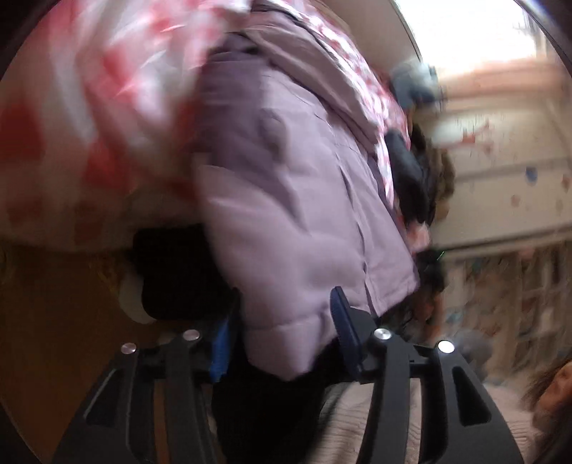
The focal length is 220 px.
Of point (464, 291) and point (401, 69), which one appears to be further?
point (464, 291)

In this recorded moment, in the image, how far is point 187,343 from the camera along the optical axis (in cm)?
7.2

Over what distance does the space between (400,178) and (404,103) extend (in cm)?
104.4

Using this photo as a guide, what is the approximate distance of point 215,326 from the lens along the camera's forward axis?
0.09 m

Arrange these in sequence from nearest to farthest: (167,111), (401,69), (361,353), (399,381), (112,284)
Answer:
(399,381), (361,353), (167,111), (112,284), (401,69)

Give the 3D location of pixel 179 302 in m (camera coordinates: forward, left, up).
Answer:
(0.344, 0.189, -0.113)

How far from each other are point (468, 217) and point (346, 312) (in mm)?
1917

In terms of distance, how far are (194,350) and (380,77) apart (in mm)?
1758

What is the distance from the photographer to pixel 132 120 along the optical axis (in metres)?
0.12

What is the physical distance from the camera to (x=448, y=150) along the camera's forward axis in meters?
1.43

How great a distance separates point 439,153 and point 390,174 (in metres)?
1.05

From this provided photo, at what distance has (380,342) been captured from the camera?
74 millimetres

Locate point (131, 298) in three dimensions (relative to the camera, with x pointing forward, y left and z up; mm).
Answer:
(367, 330, -128)

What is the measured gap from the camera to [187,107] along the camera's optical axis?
15.9 centimetres

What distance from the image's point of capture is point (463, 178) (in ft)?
4.42

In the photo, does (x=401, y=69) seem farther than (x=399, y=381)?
Yes

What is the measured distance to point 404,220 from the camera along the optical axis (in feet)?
2.71
